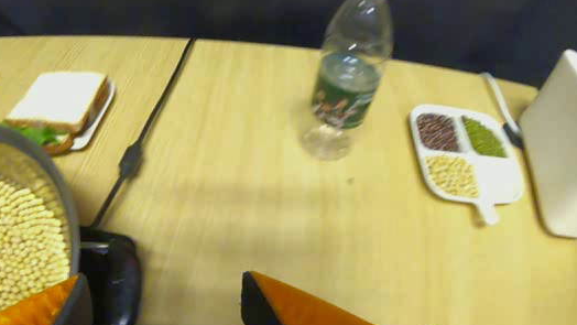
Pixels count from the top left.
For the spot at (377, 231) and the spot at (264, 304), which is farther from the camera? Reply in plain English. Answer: Looks like the spot at (377, 231).
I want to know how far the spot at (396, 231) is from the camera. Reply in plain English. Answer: Maybe 314 mm.
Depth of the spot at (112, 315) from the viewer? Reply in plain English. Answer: It's 188 mm away.
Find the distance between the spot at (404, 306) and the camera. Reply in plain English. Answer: The depth is 263 mm.
